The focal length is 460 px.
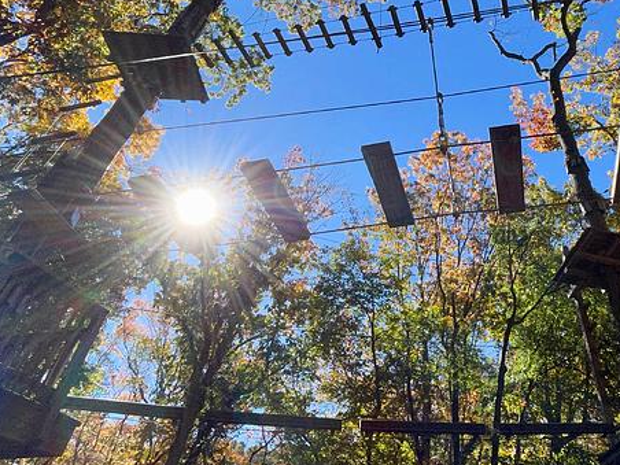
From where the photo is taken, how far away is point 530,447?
1566cm

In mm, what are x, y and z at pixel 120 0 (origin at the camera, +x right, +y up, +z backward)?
(-5444, 7069, -14623)

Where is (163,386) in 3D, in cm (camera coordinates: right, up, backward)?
(-455, -502, -1828)

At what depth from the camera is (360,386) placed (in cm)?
1487

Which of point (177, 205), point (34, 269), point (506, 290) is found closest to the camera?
point (34, 269)

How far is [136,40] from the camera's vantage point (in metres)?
7.52

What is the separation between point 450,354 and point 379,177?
9.87 metres

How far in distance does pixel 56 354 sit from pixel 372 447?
9.80 m

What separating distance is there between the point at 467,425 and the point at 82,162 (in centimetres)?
805

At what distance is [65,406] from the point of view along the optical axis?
7.64 m

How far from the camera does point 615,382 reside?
12.4 metres

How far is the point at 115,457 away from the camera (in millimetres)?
25541

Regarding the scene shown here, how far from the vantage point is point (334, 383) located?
1524 cm

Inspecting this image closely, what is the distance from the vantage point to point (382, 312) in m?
14.9

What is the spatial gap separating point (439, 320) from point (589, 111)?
29.1 ft

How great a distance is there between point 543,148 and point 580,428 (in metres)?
9.14

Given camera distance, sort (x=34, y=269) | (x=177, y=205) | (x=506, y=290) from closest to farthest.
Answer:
(x=34, y=269) → (x=177, y=205) → (x=506, y=290)

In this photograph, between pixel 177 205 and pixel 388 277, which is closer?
pixel 177 205

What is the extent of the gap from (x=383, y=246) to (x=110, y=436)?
1982cm

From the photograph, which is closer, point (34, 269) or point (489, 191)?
point (34, 269)

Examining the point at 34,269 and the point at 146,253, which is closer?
the point at 34,269

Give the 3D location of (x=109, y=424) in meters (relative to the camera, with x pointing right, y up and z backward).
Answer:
(-10.19, -10.07, -30.22)

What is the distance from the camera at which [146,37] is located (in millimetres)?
7467
